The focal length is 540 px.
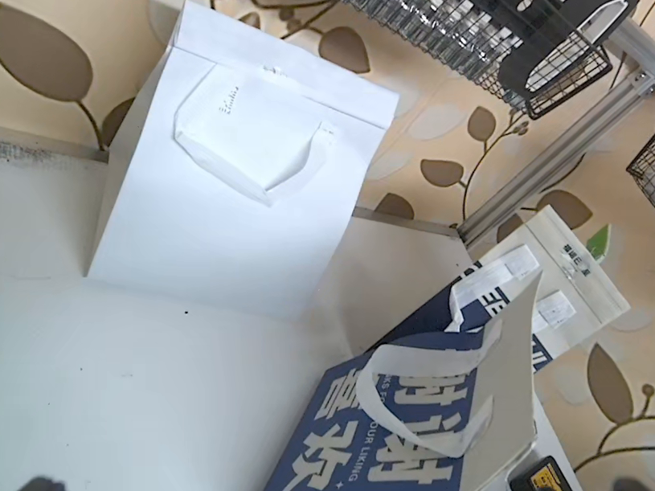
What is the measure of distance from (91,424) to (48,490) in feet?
1.253

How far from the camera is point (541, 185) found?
934 millimetres

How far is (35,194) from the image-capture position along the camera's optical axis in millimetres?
515

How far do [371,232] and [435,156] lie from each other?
150 mm

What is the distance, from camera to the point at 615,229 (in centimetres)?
84.7

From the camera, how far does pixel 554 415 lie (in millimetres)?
893

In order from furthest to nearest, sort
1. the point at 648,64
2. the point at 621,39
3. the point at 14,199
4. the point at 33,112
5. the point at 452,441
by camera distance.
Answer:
the point at 648,64, the point at 621,39, the point at 33,112, the point at 14,199, the point at 452,441

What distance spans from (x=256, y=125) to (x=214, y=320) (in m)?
0.195

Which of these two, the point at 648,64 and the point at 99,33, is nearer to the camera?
the point at 99,33

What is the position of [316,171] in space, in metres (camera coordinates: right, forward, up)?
(-0.011, 0.527, 0.070)

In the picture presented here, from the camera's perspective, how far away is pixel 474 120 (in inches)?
30.96

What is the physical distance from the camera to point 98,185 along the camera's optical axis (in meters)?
0.566

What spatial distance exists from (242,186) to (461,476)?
0.288 metres

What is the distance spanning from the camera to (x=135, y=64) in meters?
0.543

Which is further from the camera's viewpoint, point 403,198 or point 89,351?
point 403,198

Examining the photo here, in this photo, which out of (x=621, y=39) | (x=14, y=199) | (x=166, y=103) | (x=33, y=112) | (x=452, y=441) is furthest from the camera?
(x=621, y=39)

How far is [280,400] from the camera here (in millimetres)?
555

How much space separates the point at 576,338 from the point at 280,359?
11.91 inches

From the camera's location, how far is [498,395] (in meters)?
0.379

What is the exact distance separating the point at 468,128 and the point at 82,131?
0.525 metres

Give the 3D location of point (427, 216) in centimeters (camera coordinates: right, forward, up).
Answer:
(17.7, 95.3, 5.1)

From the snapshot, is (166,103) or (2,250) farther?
(2,250)

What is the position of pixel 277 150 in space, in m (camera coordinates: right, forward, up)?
(-0.047, 0.508, 0.086)
